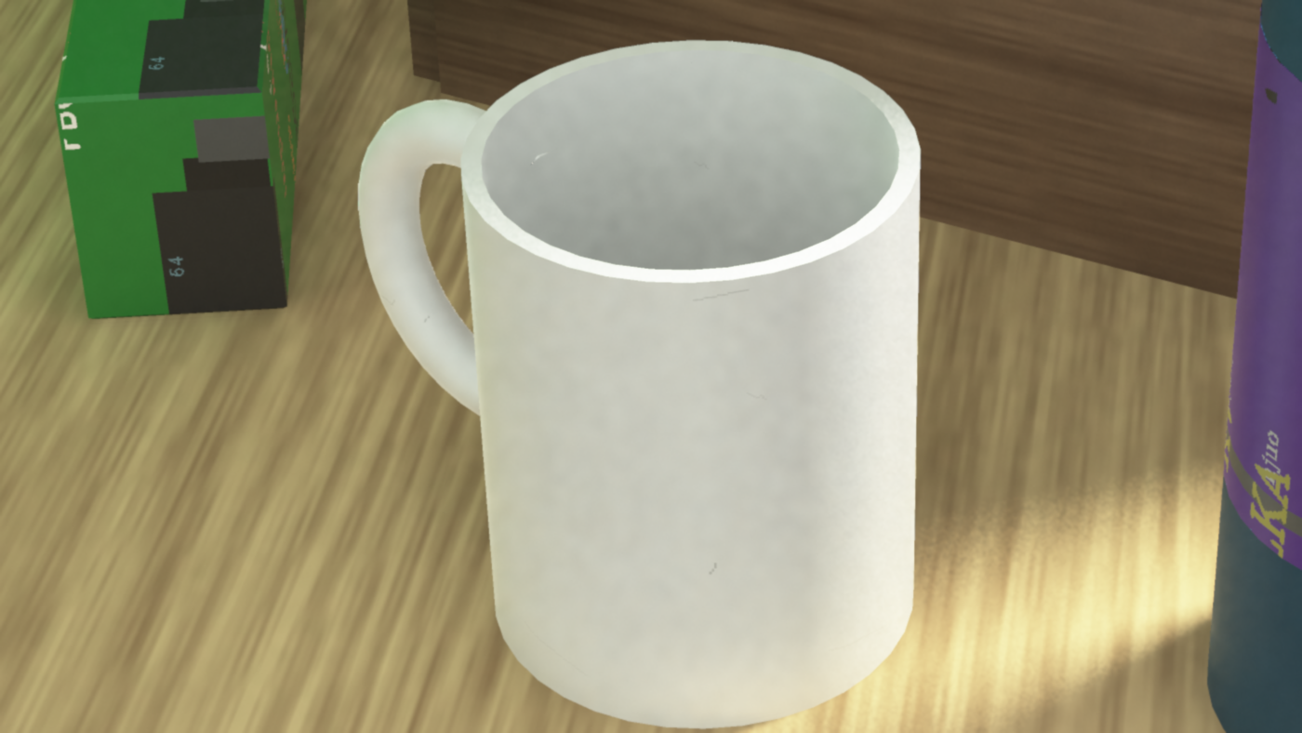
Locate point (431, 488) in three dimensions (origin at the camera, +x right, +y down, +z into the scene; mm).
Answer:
(-37, 20, 555)

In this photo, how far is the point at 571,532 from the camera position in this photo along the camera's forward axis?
0.490 meters

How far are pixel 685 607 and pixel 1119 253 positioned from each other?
0.481 feet

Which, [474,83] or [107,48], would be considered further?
[474,83]

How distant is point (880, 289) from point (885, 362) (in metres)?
0.014

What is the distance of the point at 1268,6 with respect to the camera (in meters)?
0.436

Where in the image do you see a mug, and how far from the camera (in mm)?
[678,399], 469 mm

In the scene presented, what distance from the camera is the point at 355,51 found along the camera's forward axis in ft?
2.218

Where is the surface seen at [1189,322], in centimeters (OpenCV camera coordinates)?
(9.5, -0.8, 58.8)

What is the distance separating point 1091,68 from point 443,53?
0.139 meters

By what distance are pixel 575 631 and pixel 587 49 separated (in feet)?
0.554

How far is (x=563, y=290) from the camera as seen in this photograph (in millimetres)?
464

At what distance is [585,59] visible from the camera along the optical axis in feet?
1.667

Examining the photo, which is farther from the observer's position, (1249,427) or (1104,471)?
(1104,471)

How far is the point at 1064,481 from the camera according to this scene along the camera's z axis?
0.551 meters

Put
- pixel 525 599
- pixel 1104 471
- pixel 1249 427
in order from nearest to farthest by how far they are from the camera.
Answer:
pixel 1249 427, pixel 525 599, pixel 1104 471

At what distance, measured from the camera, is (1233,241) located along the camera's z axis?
23.10 inches

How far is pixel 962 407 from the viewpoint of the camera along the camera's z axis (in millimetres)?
569
